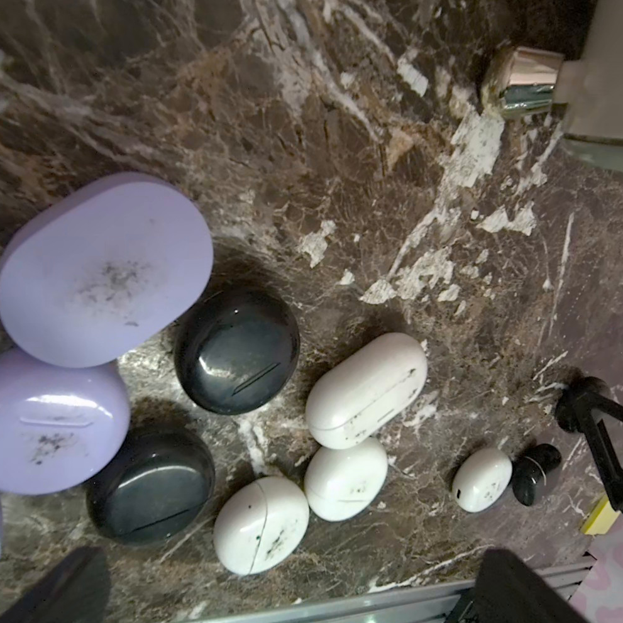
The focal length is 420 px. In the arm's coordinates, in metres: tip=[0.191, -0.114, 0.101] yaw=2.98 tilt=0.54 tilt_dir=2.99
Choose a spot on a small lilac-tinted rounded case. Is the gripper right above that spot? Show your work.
Small lilac-tinted rounded case: at (105, 267)
Where the gripper would land: (185, 395)
Error right in the image ≈ -0.020 m
Error up in the image ≈ 0.052 m
Image right, in the arm's axes = (cos(yaw), sin(yaw)) = (cos(2.98), sin(2.98)) = (-0.987, 0.161)
Image up, in the arm's axes = (-sin(yaw), cos(yaw)) = (-0.161, -0.987)
Move = error right · image right + error up · image up = -0.020 · (-0.987, 0.161) + 0.052 · (-0.161, -0.987) = (0.011, -0.055) m
New position = tip + move = (0.191, -0.114) + (0.011, -0.055) = (0.202, -0.169) m
Length of the move = √(0.011² + (-0.055)²) = 0.056 m
Lined up (within 0.02 m)? 0.056 ≥ 0.02, so no
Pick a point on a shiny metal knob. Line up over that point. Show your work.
Shiny metal knob: at (520, 78)
Where the gripper would land: (185, 395)
Error right in the image ≈ 0.140 m
Error up in the image ≈ 0.096 m
Image right, in the arm's axes = (cos(yaw), sin(yaw)) = (cos(2.98), sin(2.98)) = (-0.987, 0.161)
Image up, in the arm's axes = (-sin(yaw), cos(yaw)) = (-0.161, -0.987)
Move = error right · image right + error up · image up = 0.140 · (-0.987, 0.161) + 0.096 · (-0.161, -0.987) = (-0.154, -0.072) m
New position = tip + move = (0.191, -0.114) + (-0.154, -0.072) = (0.037, -0.186) m
Length of the move = √((-0.154)² + (-0.072)²) = 0.170 m
Already lined up (within 0.02 m)? 0.170 ≥ 0.02, so no
